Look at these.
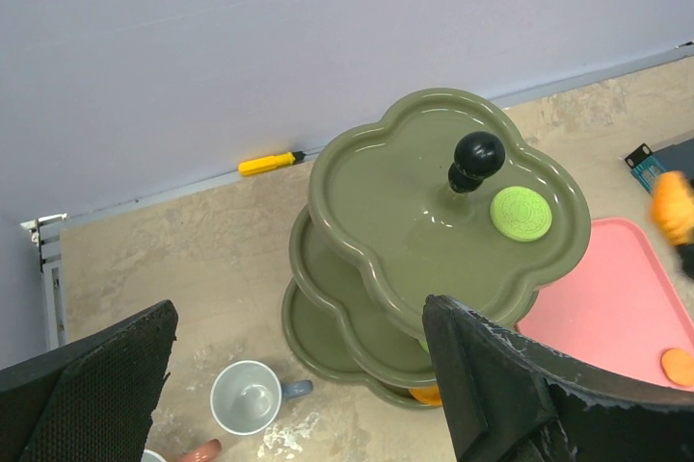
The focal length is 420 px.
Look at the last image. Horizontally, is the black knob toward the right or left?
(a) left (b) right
b
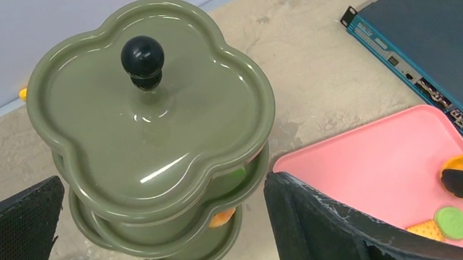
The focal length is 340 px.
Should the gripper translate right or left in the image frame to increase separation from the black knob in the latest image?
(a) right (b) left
a
